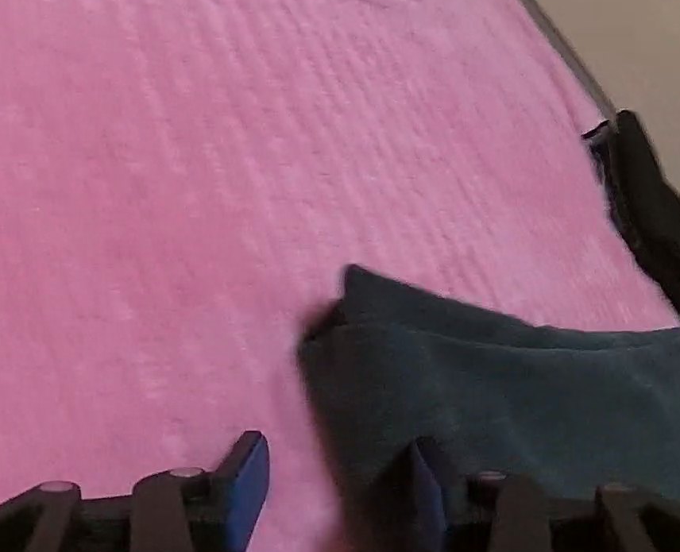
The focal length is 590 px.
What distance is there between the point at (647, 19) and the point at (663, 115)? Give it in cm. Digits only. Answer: 17.6
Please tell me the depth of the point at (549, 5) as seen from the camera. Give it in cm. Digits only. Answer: 95.6
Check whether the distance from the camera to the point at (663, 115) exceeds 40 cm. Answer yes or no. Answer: yes
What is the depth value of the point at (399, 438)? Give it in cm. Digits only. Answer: 16.3
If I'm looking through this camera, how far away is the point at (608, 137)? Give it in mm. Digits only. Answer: 653
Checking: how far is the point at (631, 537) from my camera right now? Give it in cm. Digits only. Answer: 7.1
